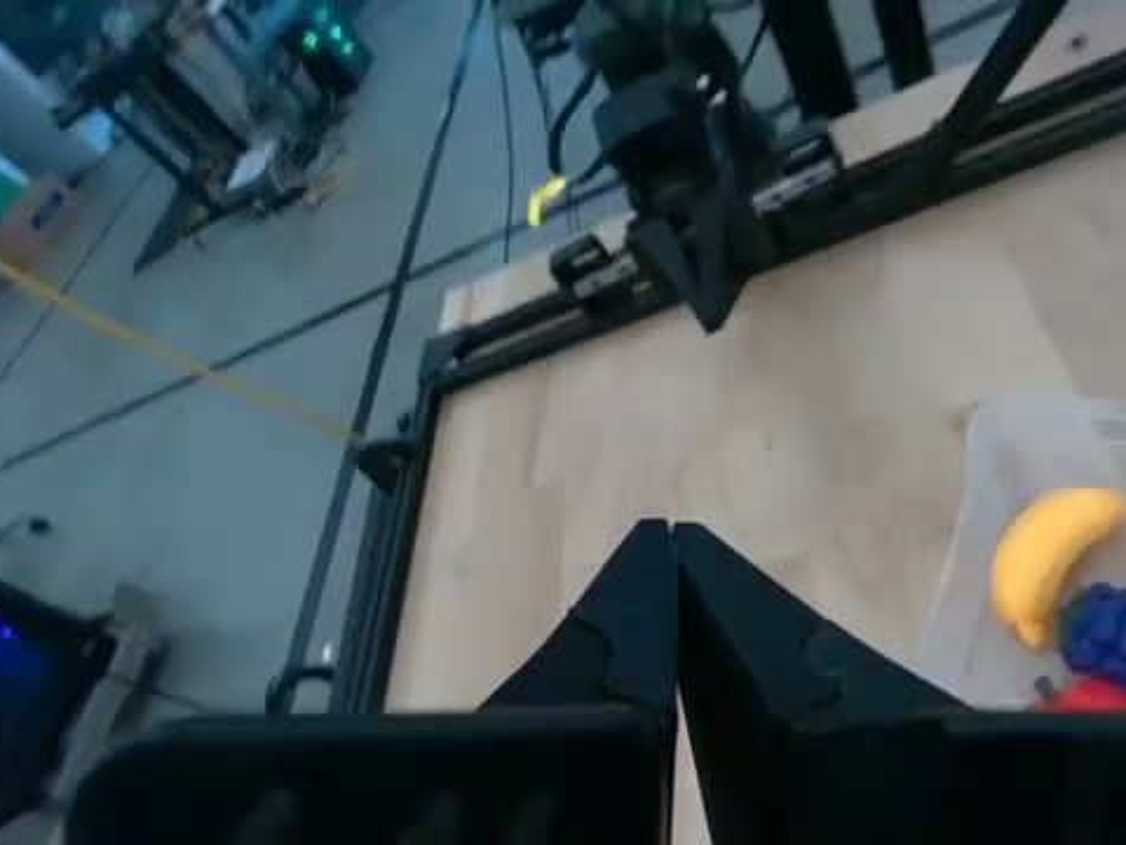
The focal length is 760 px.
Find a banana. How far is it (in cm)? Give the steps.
Pixel: (1075, 515)
Opposite edges: (1005, 622), (1087, 488)
Apparent size = √((1087 - 1005)² + (622 - 488)²) = 157 px
Real size ≈ 8.6 cm
Distance = focal length · real size / apparent size = 760 · 8.6 / 157 = 41.6 cm
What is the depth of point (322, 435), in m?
2.553
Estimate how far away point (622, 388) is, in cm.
68.0
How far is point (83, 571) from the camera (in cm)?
276.8
